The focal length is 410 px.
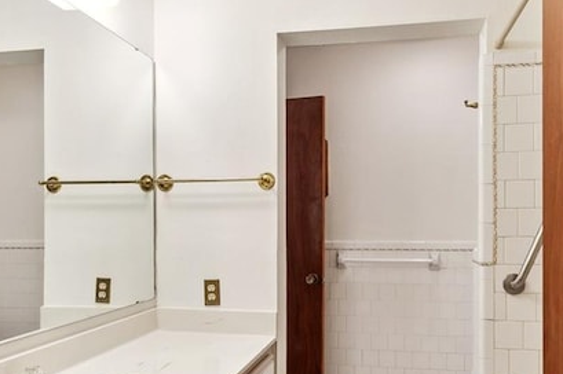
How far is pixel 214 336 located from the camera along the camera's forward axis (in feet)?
5.86

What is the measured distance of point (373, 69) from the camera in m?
2.81

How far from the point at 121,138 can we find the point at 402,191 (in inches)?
67.0

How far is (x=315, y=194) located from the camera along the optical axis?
8.44 feet

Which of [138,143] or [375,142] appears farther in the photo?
[375,142]

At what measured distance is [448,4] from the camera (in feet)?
5.58

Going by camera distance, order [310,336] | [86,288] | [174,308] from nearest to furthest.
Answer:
[86,288]
[174,308]
[310,336]

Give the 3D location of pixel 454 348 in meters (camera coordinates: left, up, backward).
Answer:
(-1.12, -1.04, -2.46)

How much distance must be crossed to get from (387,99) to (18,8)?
2011mm

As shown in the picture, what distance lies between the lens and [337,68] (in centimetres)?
288

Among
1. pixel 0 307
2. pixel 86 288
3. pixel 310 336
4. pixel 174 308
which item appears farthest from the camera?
pixel 310 336

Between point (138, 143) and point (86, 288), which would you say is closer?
point (86, 288)

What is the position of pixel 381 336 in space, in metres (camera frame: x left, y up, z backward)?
(-0.67, -0.99, -2.61)

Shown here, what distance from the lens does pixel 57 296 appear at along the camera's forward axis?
1489mm

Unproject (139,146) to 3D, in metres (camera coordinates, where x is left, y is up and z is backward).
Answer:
(0.61, 0.17, -1.95)

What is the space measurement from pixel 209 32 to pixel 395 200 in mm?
1504

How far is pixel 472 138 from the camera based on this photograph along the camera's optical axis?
261cm

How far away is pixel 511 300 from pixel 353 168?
146 cm

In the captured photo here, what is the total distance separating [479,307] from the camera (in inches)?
63.6

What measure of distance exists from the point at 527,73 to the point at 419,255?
4.46 ft

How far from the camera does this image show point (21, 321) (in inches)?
53.4

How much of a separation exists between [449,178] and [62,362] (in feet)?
7.43

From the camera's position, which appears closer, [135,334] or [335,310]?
[135,334]
